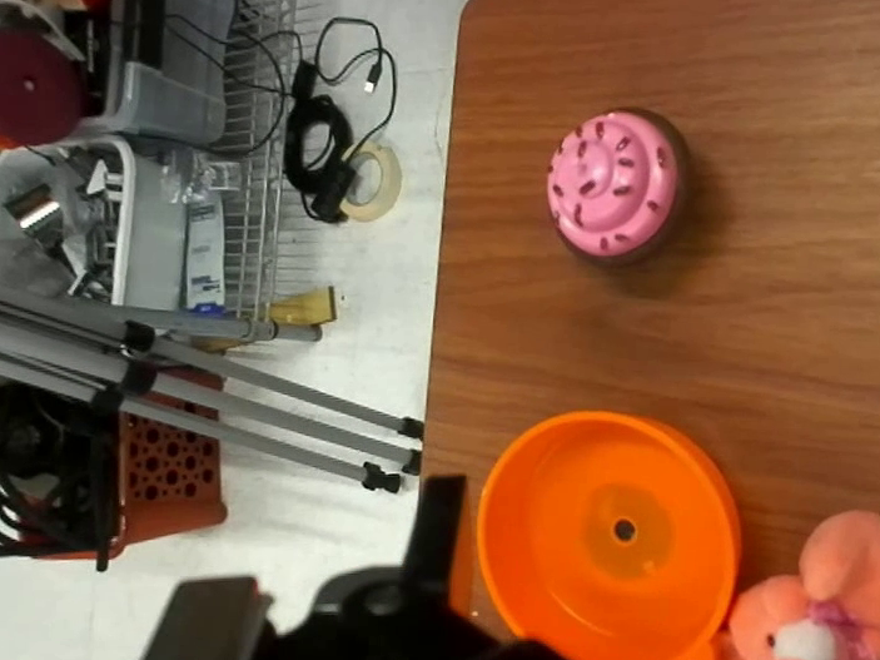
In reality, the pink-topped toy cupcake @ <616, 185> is 0.042 m wide.
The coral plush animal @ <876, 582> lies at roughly 0.257 m from the camera.
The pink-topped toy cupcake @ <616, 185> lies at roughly 0.274 m from the camera.
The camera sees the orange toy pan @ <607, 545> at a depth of 0.315 m.
